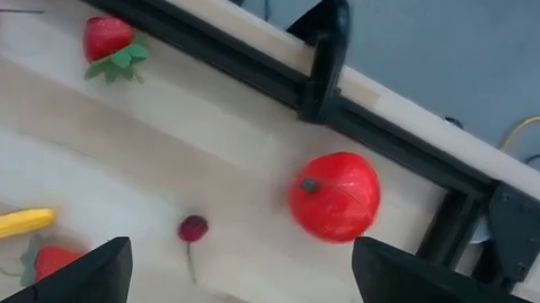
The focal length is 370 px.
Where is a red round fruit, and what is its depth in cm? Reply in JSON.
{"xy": [334, 196], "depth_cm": 22.1}
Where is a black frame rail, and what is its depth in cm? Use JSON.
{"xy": [481, 197], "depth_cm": 26.5}
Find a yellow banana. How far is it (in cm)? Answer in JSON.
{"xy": [18, 223], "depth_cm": 23.7}
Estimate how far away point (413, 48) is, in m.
1.126
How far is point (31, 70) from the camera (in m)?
0.234
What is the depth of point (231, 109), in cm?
25.4
